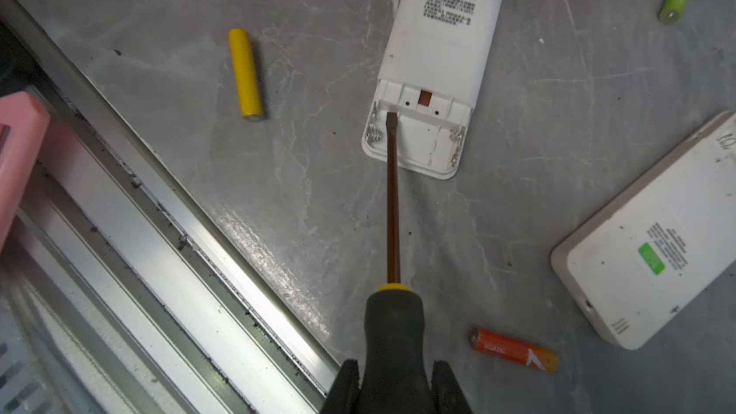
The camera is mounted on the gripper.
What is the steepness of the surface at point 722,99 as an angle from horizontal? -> 0 degrees
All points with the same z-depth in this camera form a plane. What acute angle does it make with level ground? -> 7 degrees
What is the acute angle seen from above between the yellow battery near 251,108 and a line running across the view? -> 78 degrees
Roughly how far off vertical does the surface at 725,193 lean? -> 90 degrees
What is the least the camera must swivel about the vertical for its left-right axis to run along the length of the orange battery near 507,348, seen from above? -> 16 degrees
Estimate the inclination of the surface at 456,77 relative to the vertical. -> 86 degrees
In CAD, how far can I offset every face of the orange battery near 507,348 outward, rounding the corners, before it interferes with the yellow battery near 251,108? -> 15.2 centimeters
